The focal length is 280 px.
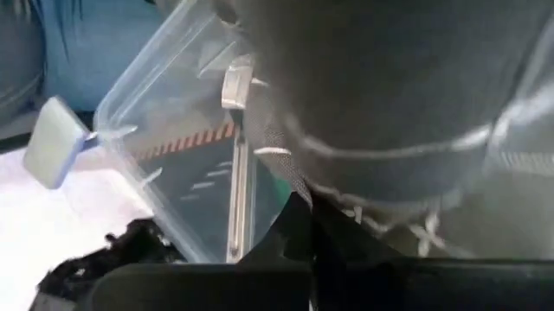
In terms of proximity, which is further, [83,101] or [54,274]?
[83,101]

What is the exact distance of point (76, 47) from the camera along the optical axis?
610 mm

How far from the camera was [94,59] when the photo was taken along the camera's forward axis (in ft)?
2.034

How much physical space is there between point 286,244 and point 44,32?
31.12 inches

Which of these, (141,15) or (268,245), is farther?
(141,15)

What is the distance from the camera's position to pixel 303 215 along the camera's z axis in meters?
0.084

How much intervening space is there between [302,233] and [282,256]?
1.2cm

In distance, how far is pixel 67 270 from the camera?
352 millimetres

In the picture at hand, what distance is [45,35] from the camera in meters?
0.599

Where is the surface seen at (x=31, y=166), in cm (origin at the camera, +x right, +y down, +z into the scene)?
(-61.5, 2.1, 68.1)

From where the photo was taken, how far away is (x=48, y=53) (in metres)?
0.615

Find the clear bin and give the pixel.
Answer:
[164, 103]

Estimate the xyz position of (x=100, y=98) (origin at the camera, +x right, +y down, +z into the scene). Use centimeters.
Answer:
(-43.4, -14.0, 66.6)

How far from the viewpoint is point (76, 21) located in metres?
0.599

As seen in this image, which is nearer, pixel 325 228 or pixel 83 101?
pixel 325 228

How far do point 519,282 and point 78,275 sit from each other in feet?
1.458

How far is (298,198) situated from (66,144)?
2.282 ft

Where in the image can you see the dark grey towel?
(390, 103)

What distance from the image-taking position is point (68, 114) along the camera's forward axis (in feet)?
1.873
